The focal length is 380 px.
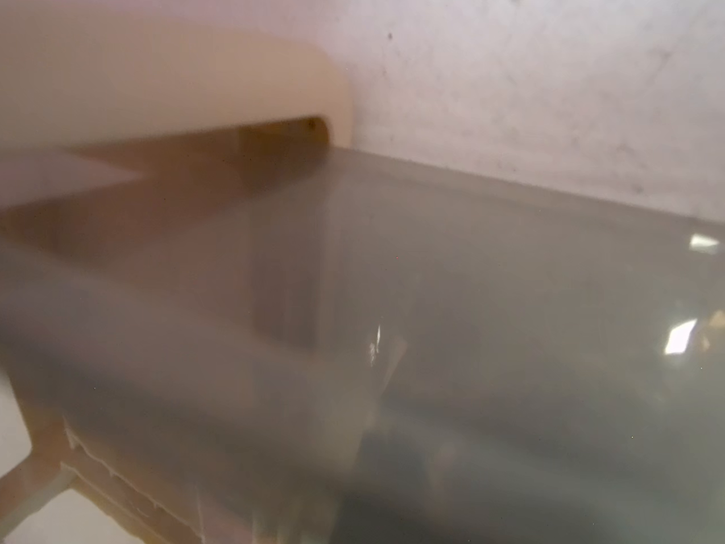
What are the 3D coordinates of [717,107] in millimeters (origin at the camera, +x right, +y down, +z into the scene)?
(60, -26, 60)

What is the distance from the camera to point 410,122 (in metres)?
0.083

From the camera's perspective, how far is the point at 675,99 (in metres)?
0.062

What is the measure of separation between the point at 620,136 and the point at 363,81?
0.053 metres

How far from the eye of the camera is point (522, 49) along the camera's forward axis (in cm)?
6.8

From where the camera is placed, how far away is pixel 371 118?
0.086 meters

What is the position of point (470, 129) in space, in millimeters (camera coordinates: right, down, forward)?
(23, -28, 78)

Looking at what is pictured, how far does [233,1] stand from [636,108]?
0.300 feet

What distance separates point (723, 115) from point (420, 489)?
0.079m

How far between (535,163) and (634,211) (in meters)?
0.021

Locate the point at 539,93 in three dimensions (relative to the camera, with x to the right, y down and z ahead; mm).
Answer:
(34, -32, 70)

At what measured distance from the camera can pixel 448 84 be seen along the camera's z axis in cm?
7.6

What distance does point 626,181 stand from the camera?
7.0cm

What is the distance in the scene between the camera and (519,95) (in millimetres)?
72

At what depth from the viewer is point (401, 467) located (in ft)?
0.226

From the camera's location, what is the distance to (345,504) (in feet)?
0.239

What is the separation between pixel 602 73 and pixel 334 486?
83 millimetres
